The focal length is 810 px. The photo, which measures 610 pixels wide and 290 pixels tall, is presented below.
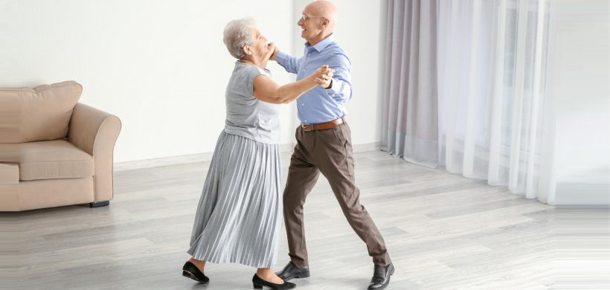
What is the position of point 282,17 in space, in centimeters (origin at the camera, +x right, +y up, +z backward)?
(-20, 112, -713)

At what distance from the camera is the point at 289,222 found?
422 centimetres

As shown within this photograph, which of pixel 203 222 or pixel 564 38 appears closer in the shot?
pixel 564 38

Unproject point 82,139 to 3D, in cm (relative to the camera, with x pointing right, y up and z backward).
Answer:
(-155, 4, -565)

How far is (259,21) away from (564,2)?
433 centimetres

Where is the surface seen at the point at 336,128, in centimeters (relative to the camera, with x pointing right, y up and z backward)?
(16, 8, -402)

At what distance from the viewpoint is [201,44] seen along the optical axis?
682 centimetres

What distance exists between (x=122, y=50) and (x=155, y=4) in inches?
18.1

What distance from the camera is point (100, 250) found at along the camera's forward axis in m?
4.74

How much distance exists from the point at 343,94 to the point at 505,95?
265 cm

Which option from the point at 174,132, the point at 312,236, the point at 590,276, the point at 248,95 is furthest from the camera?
the point at 174,132

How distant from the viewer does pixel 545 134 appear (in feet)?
18.7

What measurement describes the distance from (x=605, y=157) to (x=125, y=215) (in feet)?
10.8

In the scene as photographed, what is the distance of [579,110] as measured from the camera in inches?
126

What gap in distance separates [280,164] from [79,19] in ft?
9.62

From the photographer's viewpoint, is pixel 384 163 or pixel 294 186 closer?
pixel 294 186

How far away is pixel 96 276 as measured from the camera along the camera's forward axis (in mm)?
4355

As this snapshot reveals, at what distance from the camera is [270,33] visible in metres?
7.10

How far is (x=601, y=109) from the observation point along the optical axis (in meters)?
3.21

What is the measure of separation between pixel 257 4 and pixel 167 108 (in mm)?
1194

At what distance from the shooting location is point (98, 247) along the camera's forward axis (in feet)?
15.7

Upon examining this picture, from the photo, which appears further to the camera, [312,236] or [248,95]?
[312,236]

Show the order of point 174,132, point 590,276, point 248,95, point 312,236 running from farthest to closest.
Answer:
point 174,132 > point 312,236 > point 248,95 > point 590,276
